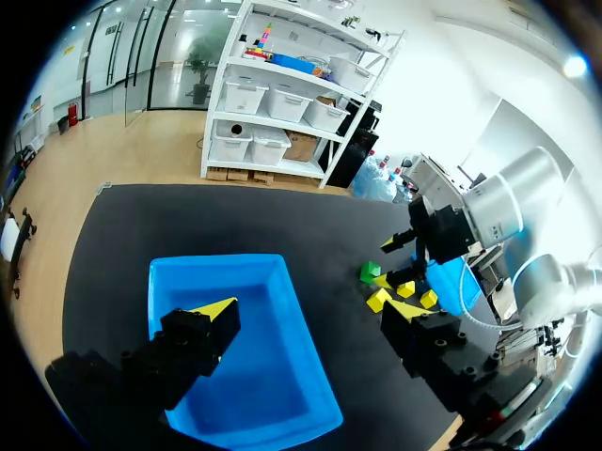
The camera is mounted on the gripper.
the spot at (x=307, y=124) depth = 139.2 centimetres
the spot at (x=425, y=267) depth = 26.7 centimetres
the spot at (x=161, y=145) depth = 143.0 centimetres
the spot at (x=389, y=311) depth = 10.5 centimetres
